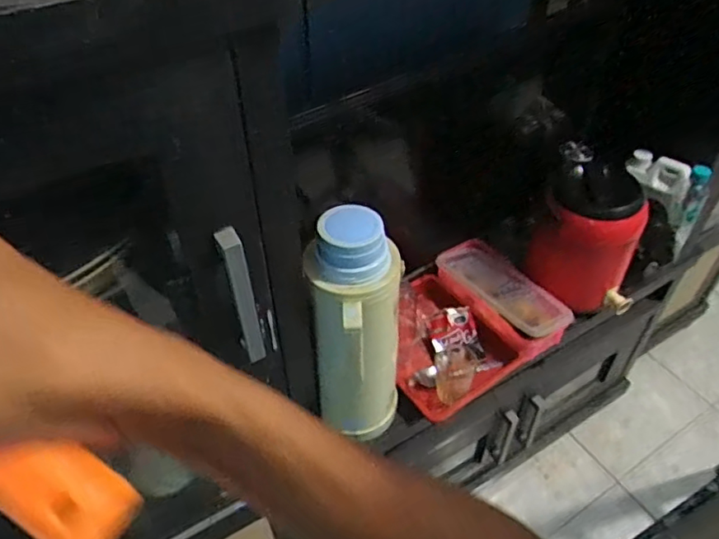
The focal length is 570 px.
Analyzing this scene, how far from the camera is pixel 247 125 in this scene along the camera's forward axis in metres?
0.505

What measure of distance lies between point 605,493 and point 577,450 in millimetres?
120

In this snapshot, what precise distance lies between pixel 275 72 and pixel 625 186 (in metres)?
0.732

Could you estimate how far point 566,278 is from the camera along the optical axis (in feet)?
3.791

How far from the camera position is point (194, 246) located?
1.787 ft

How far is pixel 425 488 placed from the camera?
0.799 feet

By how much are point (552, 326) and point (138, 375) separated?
0.899 metres

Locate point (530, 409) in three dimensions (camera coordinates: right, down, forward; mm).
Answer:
(374, 306, 1249)

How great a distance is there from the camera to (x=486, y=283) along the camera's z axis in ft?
3.304

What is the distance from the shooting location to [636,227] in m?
0.993

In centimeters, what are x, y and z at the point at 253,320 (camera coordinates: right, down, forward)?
(-11.6, 5.6, 62.8)

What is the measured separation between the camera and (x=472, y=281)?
1.021 meters

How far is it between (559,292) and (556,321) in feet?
0.802

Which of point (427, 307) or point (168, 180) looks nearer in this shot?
point (168, 180)

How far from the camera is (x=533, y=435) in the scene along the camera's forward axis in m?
1.363

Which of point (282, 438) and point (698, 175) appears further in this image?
point (698, 175)

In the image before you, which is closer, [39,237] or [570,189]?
[39,237]

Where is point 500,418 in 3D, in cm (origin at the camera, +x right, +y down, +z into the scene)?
(30.2, 31.9, 122.4)

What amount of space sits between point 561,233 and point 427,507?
93.1 centimetres

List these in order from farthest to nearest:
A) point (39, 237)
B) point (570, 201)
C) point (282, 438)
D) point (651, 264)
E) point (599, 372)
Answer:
point (599, 372), point (651, 264), point (570, 201), point (39, 237), point (282, 438)

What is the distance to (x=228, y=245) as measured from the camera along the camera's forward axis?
55.2 cm

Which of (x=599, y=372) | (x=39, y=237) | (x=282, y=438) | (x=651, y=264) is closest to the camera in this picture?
(x=282, y=438)

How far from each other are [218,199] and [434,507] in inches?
14.78
